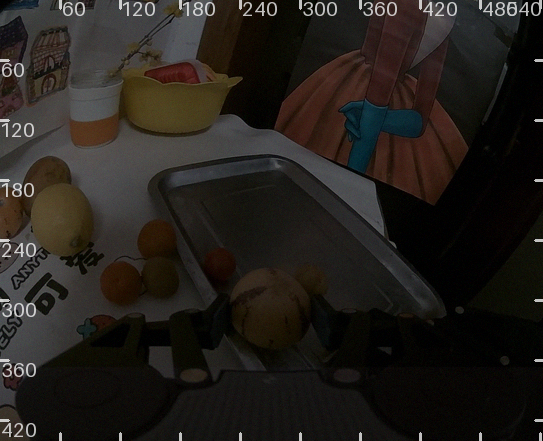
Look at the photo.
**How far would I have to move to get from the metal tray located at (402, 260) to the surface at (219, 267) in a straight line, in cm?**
around 18.9 centimetres

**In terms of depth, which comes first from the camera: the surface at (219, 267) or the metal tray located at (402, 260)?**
the surface at (219, 267)

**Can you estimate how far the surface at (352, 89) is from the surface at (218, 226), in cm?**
around 60.8 centimetres

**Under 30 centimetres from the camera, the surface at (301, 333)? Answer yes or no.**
yes

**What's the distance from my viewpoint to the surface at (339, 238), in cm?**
around 28.0 centimetres

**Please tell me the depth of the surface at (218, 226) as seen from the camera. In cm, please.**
around 24.8 centimetres

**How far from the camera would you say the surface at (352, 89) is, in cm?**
around 63.9 centimetres

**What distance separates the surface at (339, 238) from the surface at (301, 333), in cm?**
around 16.3 centimetres

